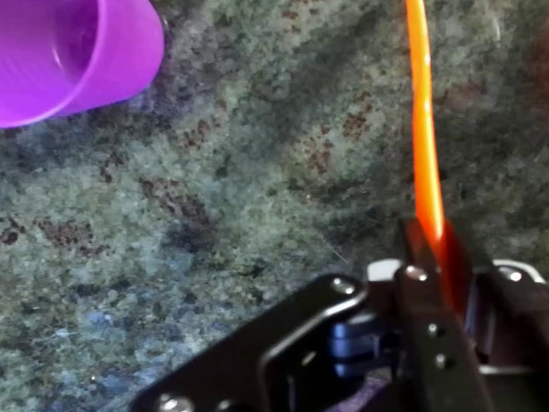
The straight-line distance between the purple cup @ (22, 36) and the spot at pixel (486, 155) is 221 millimetres.
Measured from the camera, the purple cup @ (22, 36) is 244 millimetres away.
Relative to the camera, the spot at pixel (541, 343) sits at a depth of 89 millimetres.
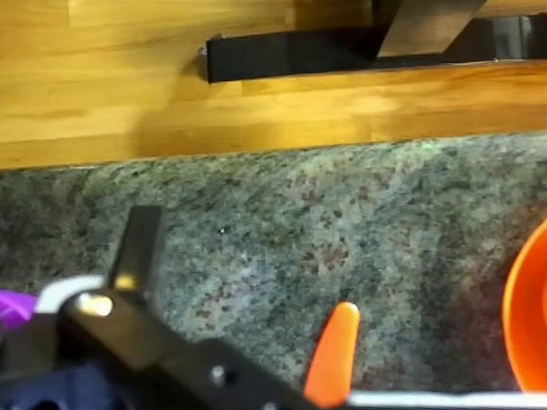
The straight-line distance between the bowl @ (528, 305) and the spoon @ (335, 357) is 93 millimetres.
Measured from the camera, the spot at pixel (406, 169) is 377 millimetres away.
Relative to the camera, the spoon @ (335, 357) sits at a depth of 369 millimetres.
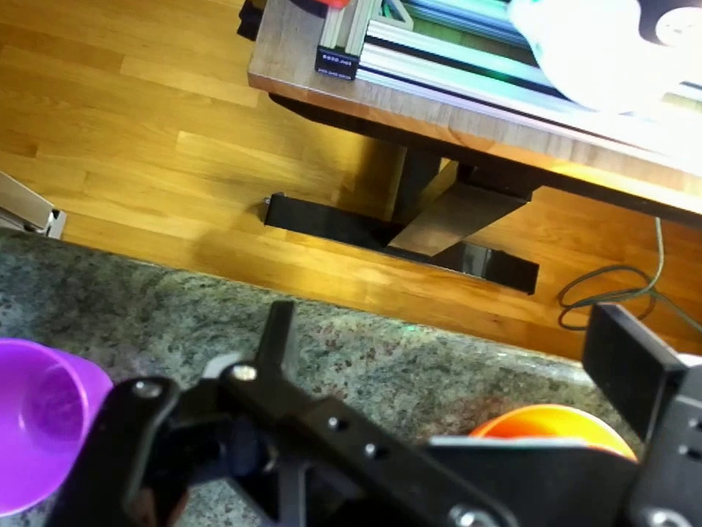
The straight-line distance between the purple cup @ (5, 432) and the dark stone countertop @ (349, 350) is 199 millimetres.
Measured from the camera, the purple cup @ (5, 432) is 289 millimetres away.
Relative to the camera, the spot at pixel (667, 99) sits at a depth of 515 millimetres.
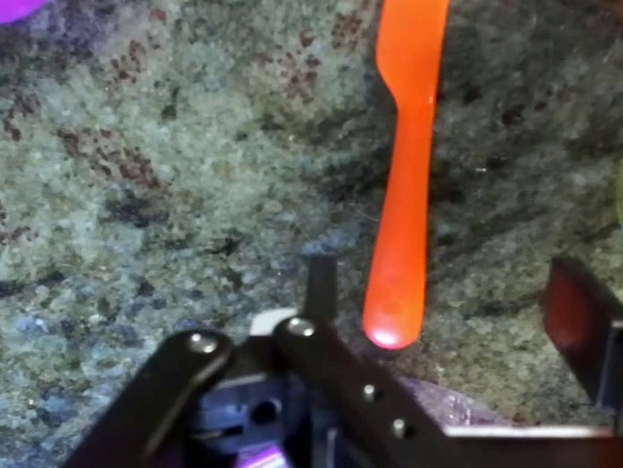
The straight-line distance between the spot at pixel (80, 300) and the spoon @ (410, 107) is 149 millimetres.
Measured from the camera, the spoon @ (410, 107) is 220 millimetres away.
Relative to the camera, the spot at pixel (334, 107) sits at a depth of 225 millimetres.
